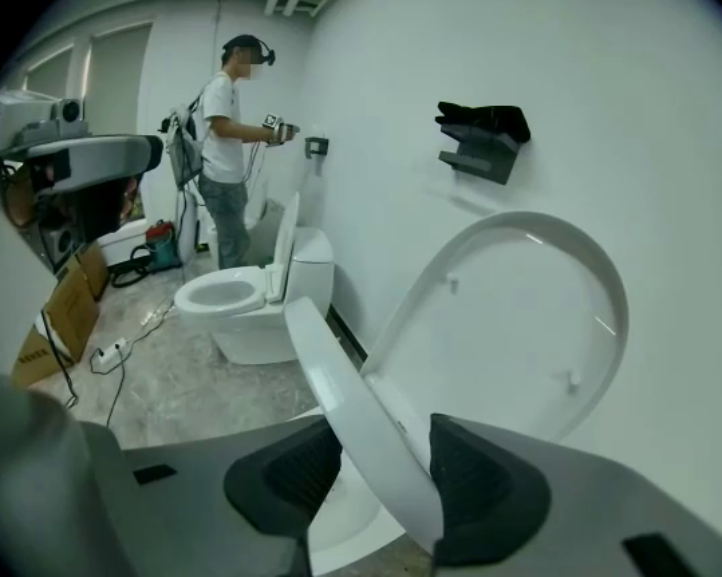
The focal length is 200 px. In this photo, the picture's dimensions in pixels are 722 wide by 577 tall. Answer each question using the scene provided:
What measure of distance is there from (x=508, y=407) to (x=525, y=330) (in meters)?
0.14

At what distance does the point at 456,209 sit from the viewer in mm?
516

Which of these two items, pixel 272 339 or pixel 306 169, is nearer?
pixel 272 339

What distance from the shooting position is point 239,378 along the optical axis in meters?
0.93

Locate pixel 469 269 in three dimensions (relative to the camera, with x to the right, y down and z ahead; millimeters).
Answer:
(191, -37, 327)

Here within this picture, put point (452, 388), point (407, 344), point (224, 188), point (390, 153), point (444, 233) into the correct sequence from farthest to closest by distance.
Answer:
point (224, 188), point (390, 153), point (444, 233), point (407, 344), point (452, 388)

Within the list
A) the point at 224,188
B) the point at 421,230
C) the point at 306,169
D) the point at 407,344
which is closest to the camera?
the point at 407,344

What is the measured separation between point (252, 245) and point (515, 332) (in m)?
1.70

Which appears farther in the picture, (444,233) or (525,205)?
(444,233)

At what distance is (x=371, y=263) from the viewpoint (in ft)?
3.04

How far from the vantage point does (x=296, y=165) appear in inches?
69.58

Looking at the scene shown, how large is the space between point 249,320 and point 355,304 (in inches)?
21.16

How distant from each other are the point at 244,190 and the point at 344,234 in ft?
1.98

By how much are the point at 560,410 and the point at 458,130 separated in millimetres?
588

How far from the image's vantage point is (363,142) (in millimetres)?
855

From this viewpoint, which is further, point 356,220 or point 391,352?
point 356,220

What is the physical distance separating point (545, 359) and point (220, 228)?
1408 millimetres

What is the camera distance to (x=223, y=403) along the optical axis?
31.39 inches

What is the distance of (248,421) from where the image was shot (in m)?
0.76

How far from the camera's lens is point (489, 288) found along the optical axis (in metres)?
0.30

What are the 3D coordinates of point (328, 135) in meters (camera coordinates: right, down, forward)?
(-0.224, -0.979, 1.157)

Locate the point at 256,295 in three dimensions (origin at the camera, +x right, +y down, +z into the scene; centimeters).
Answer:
(-46.1, 2.3, 85.6)

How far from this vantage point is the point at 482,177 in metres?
0.42
